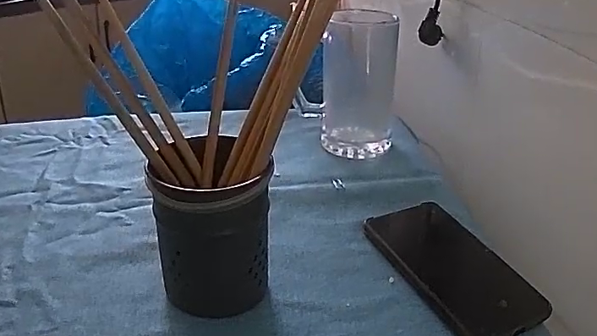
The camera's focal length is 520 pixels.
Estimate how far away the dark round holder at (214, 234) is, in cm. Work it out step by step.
True size ≈ 6.9 cm
Edge pixels: (158, 241), (268, 239)
Apparent size = sqrt((268 - 158)^2 + (241 - 239)^2) = 110 px
Distance from the camera = focal length * true size / apparent size = 520 * 6.9 / 110 = 32.6 cm
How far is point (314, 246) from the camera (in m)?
0.416
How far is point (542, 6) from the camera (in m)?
0.474
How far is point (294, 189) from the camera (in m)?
0.494
